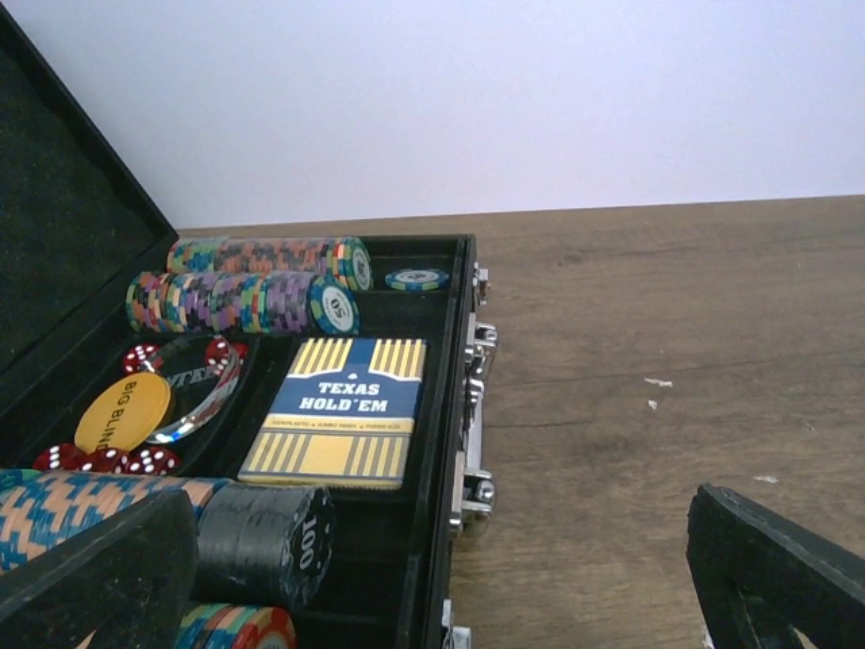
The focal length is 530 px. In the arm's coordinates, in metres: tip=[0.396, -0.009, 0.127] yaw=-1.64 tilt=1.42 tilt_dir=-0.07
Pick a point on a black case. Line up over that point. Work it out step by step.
Black case: at (79, 235)
Where the gripper would land: below the picture
Gap right in the picture: about -0.211 m
Gap up in the picture: about 0.227 m
Picture right, in the arm's axes = (cos(yaw), sin(yaw)) = (cos(-1.64), sin(-1.64)) = (-0.069, -0.998)
Picture up, in the arm's axes = (-sin(yaw), cos(yaw)) = (0.998, -0.069)
Move = gap right * picture right + gap up * picture up = -0.211 * (-0.069, -0.998) + 0.227 * (0.998, -0.069) = (0.241, 0.195) m
New position = tip + move = (0.396, -0.009) + (0.241, 0.195) = (0.637, 0.186) m
Distance to move = sqrt(0.241^2 + 0.195^2) = 0.310 m
Already lined up (within 0.02 m)? 0.310 >= 0.02, so no
